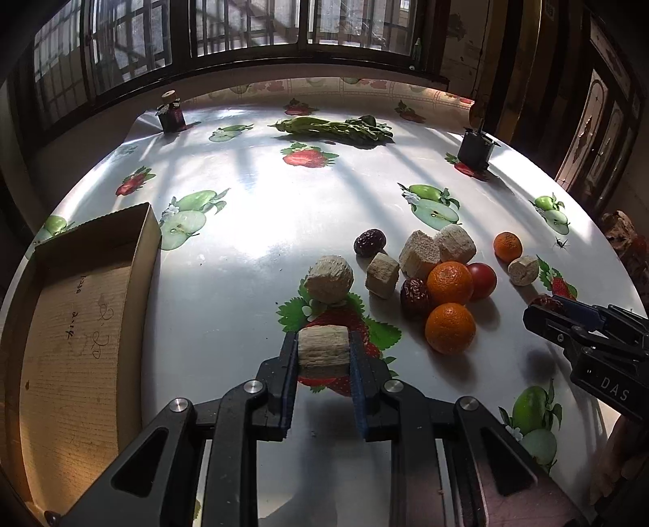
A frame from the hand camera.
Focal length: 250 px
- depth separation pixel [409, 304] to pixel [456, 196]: 11.8 centimetres
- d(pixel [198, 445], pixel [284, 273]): 13.6 centimetres
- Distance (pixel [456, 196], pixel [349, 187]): 14.1 centimetres
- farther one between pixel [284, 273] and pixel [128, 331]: pixel [284, 273]
